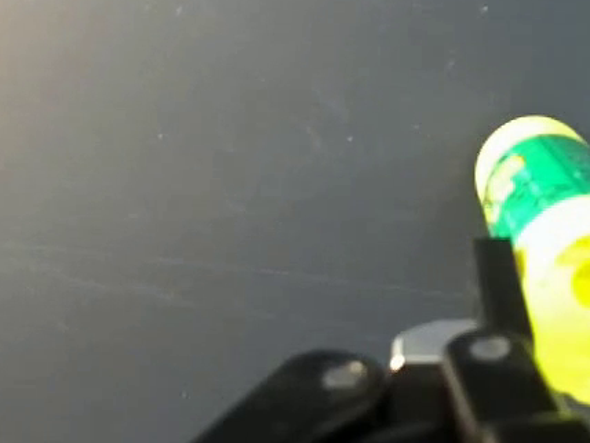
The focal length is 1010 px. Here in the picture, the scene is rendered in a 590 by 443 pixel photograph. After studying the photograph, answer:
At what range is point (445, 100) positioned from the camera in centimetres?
26.9

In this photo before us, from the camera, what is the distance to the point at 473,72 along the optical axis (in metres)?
0.266

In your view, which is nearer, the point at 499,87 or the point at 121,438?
the point at 499,87

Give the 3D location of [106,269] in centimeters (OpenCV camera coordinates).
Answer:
(-5.2, 1.3, 29.5)

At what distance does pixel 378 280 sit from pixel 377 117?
4.6cm

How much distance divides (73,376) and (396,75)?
0.420 feet

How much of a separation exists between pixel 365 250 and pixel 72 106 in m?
0.089

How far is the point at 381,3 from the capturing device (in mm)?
265

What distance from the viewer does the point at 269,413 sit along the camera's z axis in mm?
113

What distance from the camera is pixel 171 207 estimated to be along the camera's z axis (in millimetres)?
288

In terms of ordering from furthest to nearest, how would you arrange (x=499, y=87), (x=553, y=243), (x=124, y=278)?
(x=124, y=278) > (x=499, y=87) > (x=553, y=243)

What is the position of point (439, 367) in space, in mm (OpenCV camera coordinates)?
(19, 19, 129)

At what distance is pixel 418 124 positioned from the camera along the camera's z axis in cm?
27.2

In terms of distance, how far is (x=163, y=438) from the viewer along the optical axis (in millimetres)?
305

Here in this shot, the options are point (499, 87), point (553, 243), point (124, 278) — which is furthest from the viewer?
point (124, 278)

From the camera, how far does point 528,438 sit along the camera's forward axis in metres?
0.099

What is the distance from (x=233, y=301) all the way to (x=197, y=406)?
0.034 meters

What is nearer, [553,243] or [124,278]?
[553,243]

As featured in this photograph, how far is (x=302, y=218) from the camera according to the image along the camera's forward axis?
28.3 cm

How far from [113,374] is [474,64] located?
136 mm

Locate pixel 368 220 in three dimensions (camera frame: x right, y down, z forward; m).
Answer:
(0.021, 0.000, 0.280)
